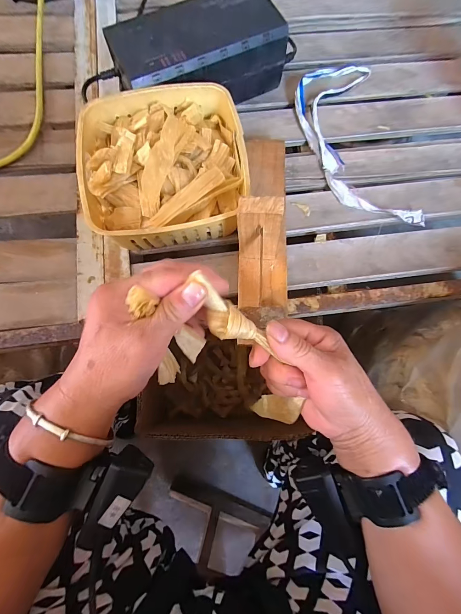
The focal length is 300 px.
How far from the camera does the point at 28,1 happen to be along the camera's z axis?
0.486 meters

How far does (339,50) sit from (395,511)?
2.049ft

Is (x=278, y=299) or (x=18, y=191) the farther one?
(x=18, y=191)

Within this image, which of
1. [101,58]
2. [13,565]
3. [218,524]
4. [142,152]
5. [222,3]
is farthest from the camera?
[218,524]

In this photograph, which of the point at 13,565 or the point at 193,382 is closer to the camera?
the point at 13,565

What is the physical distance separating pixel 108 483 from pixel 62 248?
30.3 centimetres

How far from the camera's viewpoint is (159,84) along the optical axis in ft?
1.186

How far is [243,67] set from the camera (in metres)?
0.394

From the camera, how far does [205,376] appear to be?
2.248ft

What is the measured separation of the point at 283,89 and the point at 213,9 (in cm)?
13.7

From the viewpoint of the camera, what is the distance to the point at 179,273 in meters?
0.210

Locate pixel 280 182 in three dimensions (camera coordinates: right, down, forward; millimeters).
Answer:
(66, -164, 392)

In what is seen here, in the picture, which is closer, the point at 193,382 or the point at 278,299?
the point at 278,299

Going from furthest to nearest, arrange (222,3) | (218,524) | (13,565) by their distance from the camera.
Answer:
(218,524) → (222,3) → (13,565)

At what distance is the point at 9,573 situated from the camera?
0.194m

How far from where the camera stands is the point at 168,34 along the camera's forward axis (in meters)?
0.367

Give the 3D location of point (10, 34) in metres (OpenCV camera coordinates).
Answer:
(-0.352, -0.435, 0.477)

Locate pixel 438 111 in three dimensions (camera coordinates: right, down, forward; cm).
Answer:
(31.5, -29.6, 45.2)

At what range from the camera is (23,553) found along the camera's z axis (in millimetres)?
198

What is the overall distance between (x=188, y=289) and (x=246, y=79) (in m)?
0.369

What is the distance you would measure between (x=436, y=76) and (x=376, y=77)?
0.098m

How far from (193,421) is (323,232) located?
1.566ft

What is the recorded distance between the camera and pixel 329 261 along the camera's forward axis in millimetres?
390
